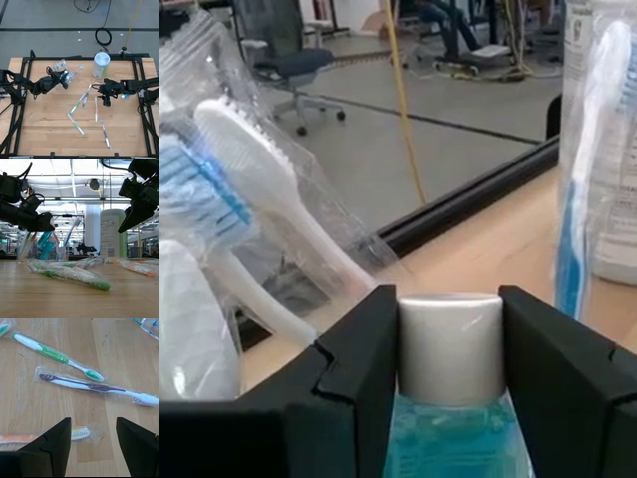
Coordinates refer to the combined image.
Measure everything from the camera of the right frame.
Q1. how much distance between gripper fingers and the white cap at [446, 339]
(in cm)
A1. Approximately 1.8cm.

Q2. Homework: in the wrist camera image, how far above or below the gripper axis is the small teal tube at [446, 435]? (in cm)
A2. Down 2.4cm.

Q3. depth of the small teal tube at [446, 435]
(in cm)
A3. Approximately 10.3cm.

